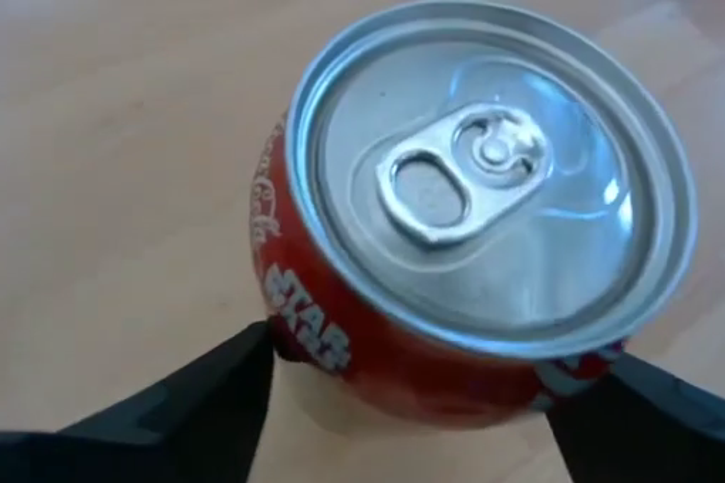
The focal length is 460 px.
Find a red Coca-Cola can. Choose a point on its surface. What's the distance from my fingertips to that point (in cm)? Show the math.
Where the fingertips would meet: at (395, 341), depth ≈ 11.0 cm
Red Coca-Cola can: at (472, 196), depth ≈ 7.9 cm
Ahead = object depth − fingertip depth = 7.9 − 11.0 = -3.1 cm
Right of the fingertips ≈ 1.1 cm
Down from the fingertips ≈ -3.0 cm
Total distance = √(ahead² + right² + down²) = √((-3.1)² + 1.1² + (-3.0)²) = 4.5 cm
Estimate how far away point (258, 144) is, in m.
0.20
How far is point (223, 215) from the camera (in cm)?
18.8
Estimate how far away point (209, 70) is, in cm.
21.5
